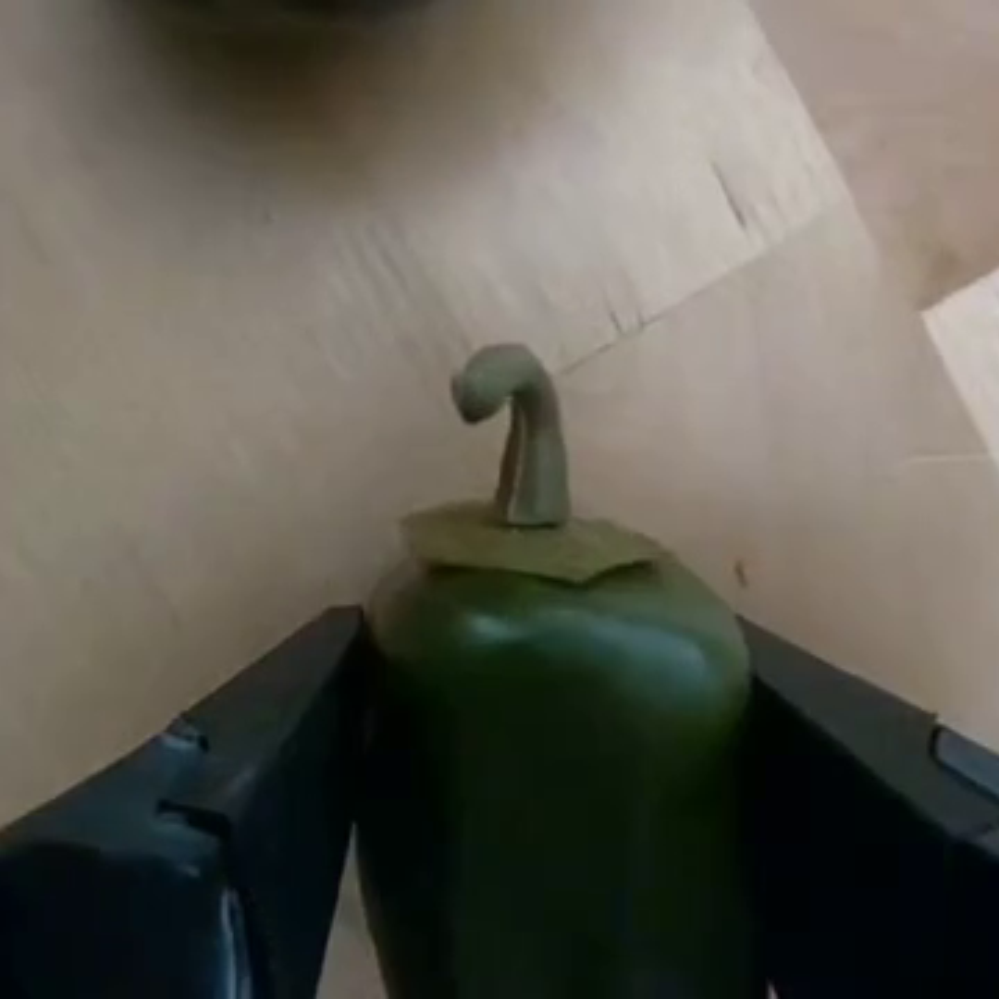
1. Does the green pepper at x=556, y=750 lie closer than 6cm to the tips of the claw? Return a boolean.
true
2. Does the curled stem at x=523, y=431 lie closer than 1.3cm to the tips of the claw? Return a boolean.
false
